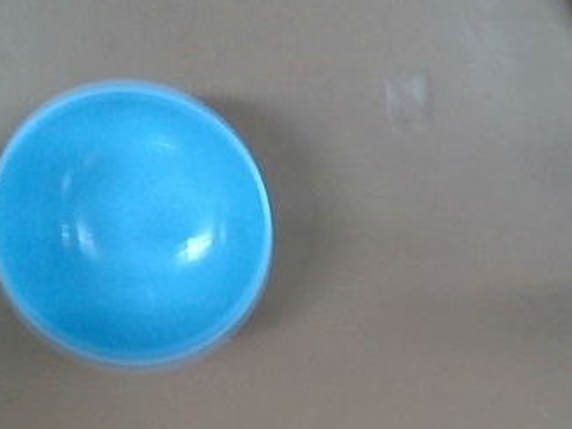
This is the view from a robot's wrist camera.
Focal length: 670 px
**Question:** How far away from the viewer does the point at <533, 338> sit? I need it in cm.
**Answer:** 37.9 centimetres

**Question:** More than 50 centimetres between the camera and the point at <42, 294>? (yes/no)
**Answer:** No

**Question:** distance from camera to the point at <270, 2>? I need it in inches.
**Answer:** 13.6 inches

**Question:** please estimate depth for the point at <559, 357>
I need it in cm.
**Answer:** 38.1 centimetres

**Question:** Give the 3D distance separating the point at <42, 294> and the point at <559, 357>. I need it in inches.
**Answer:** 11.3 inches

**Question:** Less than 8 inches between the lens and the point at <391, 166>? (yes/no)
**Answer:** No

